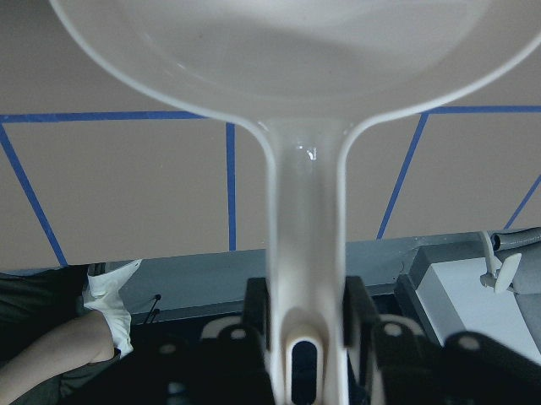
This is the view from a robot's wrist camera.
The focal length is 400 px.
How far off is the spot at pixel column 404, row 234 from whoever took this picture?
about 64 centimetres
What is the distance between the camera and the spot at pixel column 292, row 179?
about 15 centimetres
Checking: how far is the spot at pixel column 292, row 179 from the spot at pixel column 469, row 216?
about 58 centimetres
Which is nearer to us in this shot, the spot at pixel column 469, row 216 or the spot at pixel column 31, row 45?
the spot at pixel column 31, row 45
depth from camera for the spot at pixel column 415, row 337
about 11 centimetres
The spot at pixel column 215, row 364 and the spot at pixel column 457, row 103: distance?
about 48 centimetres
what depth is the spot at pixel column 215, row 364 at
about 9 centimetres
